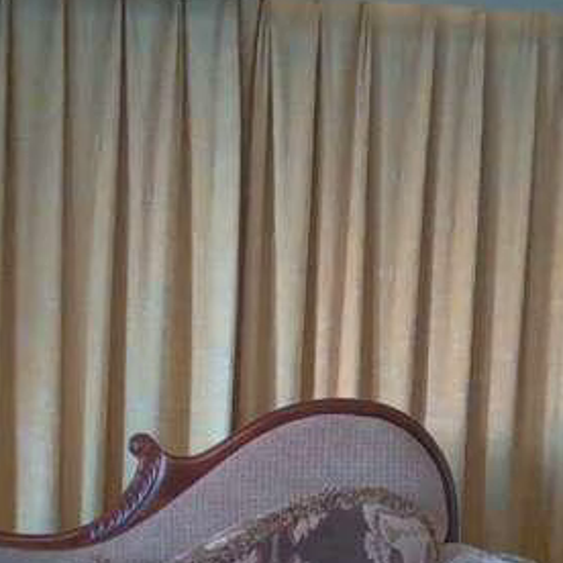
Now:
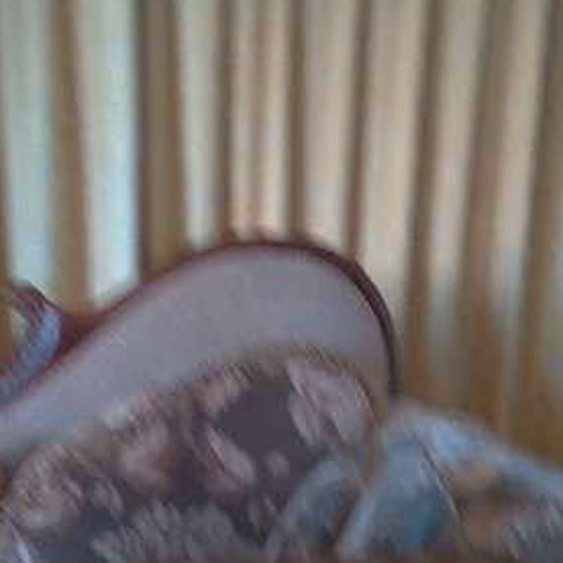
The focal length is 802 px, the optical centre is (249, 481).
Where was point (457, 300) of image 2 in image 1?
[512, 460]
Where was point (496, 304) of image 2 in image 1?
[547, 465]
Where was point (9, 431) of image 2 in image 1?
[122, 554]
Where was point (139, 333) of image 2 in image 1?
[235, 477]
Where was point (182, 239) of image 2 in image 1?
[270, 405]
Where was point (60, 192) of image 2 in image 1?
[169, 364]
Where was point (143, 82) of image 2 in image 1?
[243, 279]
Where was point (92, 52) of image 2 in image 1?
[203, 256]
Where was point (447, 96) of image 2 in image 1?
[498, 291]
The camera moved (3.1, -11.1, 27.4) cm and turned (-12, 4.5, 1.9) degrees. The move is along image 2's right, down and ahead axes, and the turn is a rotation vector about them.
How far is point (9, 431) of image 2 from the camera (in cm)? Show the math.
In image 1: (122, 554)
Lens distortion: small
Without the rotation = (122, 554) rotated by (12, -4.5, -1.9) degrees = (56, 390)
Shift in x = 56 − 9 = 47 px
Pixels from centre = 56 − 249 = -193 px
Depth = (focal length × move right − pixels from centre × move ahead) / shift = (802 × 3.1 − (-193) × 27.4) / 47 = (2486.2 − (-5288.2)) / 47 = 7774.4 / 47 = 165.4 cm
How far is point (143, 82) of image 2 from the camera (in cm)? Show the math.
In image 1: (243, 279)
Lens distortion: small
Without the rotation = (243, 279) rotated by (12, -4.5, -1.9) degrees = (166, 88)
Shift in x = 166 − 143 = 23 px
Pixels from centre = 166 − 249 = -83 px
Depth = (focal length × move right − pixels from centre × move ahead) / shift = (802 × 3.1 − (-83) × 27.4) / 23 = (2486.2 − (-2274.2)) / 23 = 4760.4 / 23 = 207.0 cm
